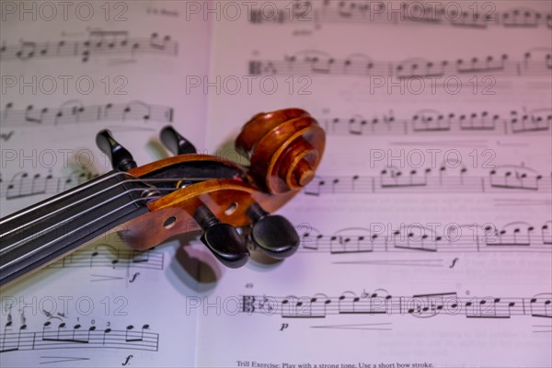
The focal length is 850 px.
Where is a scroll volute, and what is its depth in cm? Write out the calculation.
Position in the image: (282, 149)
Opposite edges: (261, 188), (303, 110)
Apparent span = √((303 - 261)² + (188 - 110)²) = 89 px
True span ≈ 4.3 cm
Depth = focal length · true span / apparent span = 850 · 4.3 / 89 = 41.1 cm
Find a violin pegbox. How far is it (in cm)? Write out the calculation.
Position in the image: (232, 188)
Opposite edges: (123, 237), (324, 145)
Apparent span = √((324 - 123)² + (237 - 145)²) = 221 px
True span ≈ 10.7 cm
Depth = focal length · true span / apparent span = 850 · 10.7 / 221 = 41.2 cm
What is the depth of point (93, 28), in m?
0.51
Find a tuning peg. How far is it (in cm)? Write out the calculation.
Position in the image: (222, 239)
Opposite edges: (197, 209), (243, 264)
Apparent span = √((243 - 197)² + (264 - 209)²) = 72 px
True span ≈ 3.3 cm
Depth = focal length · true span / apparent span = 850 · 3.3 / 72 = 39.0 cm
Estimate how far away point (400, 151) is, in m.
0.48
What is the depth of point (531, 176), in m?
0.47
